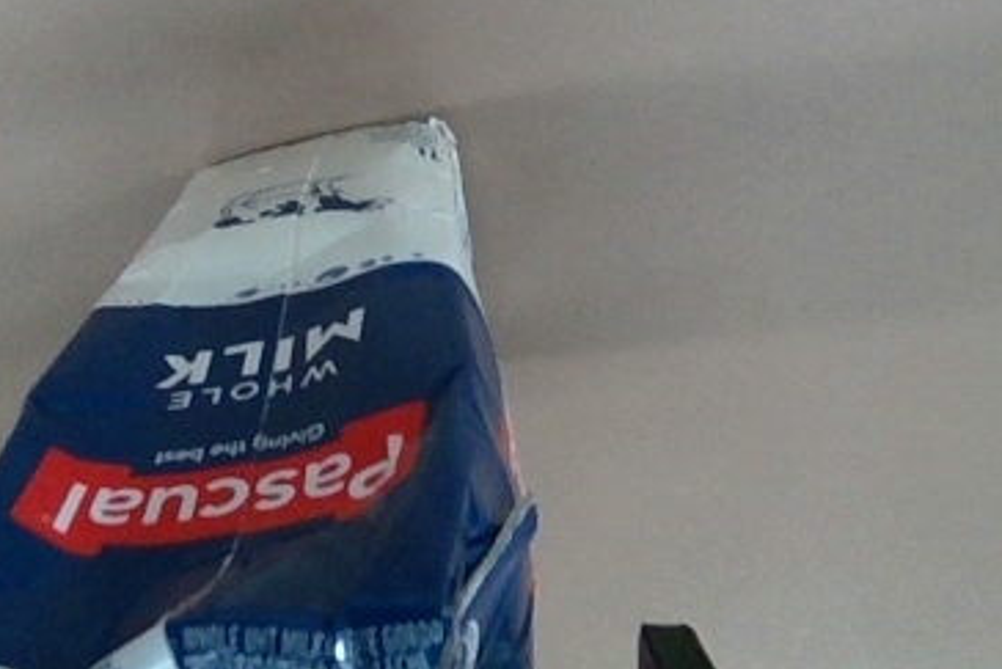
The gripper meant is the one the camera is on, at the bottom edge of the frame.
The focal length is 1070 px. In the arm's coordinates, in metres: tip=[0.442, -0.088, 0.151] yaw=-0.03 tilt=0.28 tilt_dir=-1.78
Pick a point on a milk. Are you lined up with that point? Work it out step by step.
Milk: at (251, 502)
Spot straight below the gripper: (378, 258)
Error right in the image ≈ -0.006 m
Error up in the image ≈ 0.038 m, ignoring height (the point only appears below the landing spot because of the viewpoint)
Image right, in the arm's axes = (cos(yaw), sin(yaw)) = (cos(-0.03), sin(-0.03)) = (1.000, -0.030)
Image up, in the arm's axes = (-sin(yaw), cos(yaw)) = (0.030, 1.000)
Move = error right × image right + error up × image up = -0.006 × (1.000, -0.030) + 0.038 × (0.030, 1.000) = (-0.005, 0.038) m
Target = tip + move = (0.442, -0.088) + (-0.005, 0.038) = (0.437, -0.050) m
Distance to move = √((-0.005)² + 0.038²) = 0.038 m
Lined up (within 0.02 m)? 0.038 ≥ 0.02, so no
